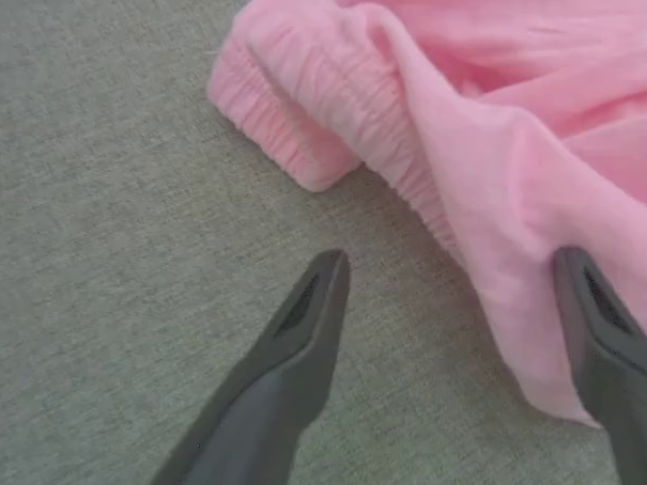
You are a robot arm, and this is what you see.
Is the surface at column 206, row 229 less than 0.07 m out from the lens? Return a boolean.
false
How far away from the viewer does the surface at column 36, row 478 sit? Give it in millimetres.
I'd estimate 132 mm.
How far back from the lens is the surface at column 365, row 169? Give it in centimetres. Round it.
I'd say 16 cm.
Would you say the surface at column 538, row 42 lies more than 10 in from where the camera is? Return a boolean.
false
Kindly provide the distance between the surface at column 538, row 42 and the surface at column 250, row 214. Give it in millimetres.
roughly 91 mm
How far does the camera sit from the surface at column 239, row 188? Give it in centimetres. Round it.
Maybe 16 cm.
